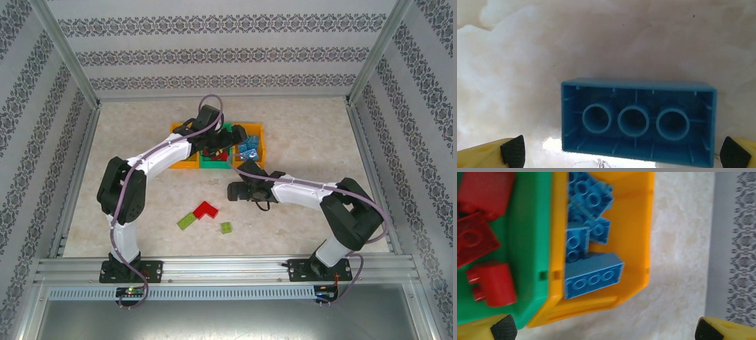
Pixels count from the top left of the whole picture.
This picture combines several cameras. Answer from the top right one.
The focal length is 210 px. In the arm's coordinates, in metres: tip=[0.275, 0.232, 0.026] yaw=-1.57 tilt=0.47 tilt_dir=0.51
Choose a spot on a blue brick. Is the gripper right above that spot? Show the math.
Blue brick: pixel (637, 123)
Spot straight below the gripper: (622, 148)
Error right in the image ≈ 0.006 m
Error up in the image ≈ 0.009 m
Image right, in the arm's axes = (cos(yaw), sin(yaw)) = (cos(-1.57), sin(-1.57)) = (0.001, -1.000)
Image up, in the arm's axes = (-sin(yaw), cos(yaw)) = (1.000, 0.001)
Move = error right × image right + error up × image up = 0.006 × (0.001, -1.000) + 0.009 × (1.000, 0.001) = (0.009, -0.006) m
Target = tip + move = (0.275, 0.232) + (0.009, -0.006) = (0.284, 0.226) m
Distance to move = √(0.009² + (-0.006)²) = 0.011 m
Lined up (within 0.02 m)? 0.011 < 0.02, so yes
